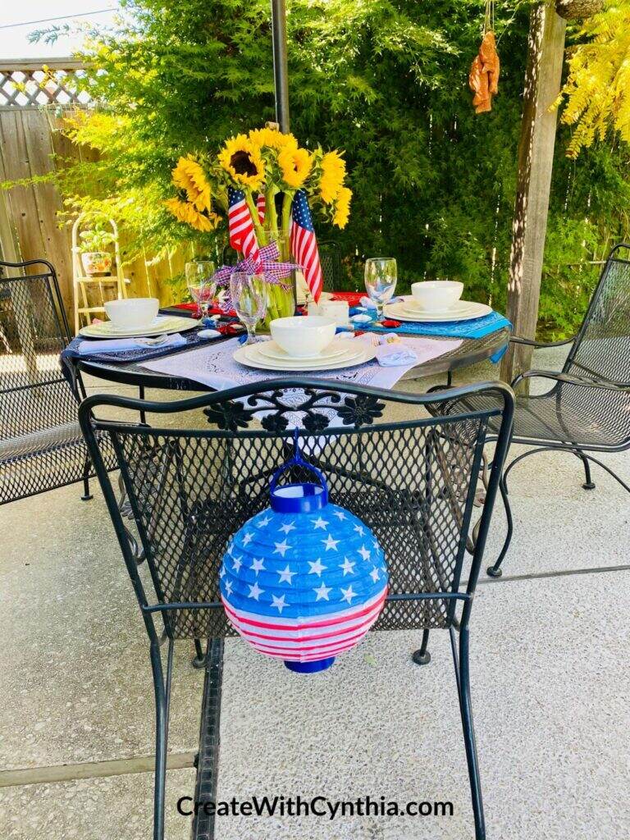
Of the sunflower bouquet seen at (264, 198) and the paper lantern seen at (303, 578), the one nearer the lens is the paper lantern.
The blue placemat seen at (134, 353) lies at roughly 6.0 ft from the camera.
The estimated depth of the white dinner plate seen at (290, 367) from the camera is 5.2 ft.
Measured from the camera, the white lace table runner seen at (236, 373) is 5.4 ft away.
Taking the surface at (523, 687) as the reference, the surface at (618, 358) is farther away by 1.9 ft.
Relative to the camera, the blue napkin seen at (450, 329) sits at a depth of 6.3 ft.
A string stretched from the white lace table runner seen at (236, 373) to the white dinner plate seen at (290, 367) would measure 0.4 ft.
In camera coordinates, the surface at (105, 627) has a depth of 6.4 ft.
